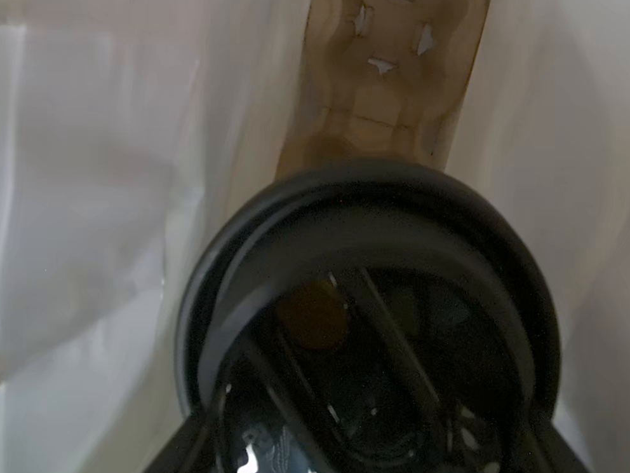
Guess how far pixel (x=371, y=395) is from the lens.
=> 0.088 m
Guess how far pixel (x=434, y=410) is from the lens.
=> 0.086 m
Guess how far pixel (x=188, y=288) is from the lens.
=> 0.095 m
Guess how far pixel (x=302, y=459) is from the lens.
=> 0.089 m
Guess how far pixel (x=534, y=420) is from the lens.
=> 0.087 m
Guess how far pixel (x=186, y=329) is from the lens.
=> 0.096 m
